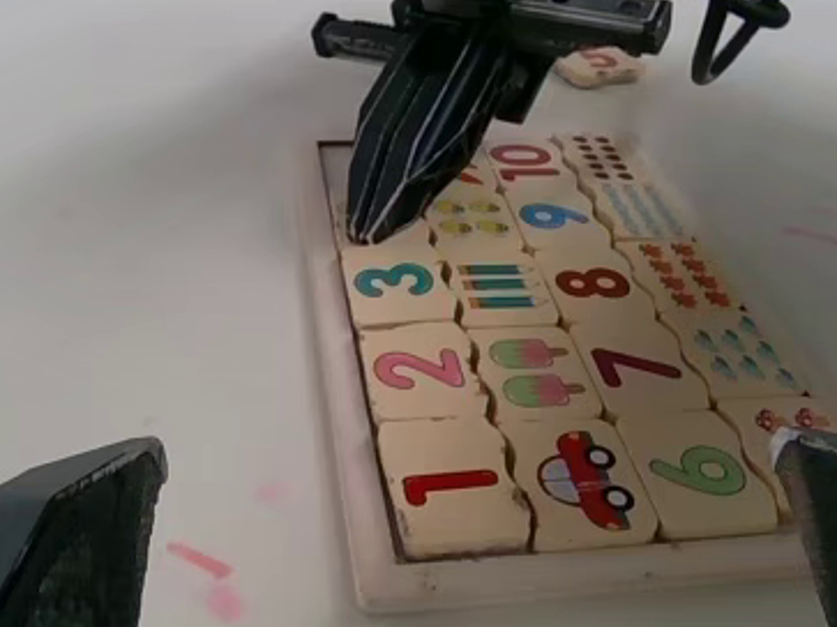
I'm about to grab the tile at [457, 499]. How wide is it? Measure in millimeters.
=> Approximately 26 mm.
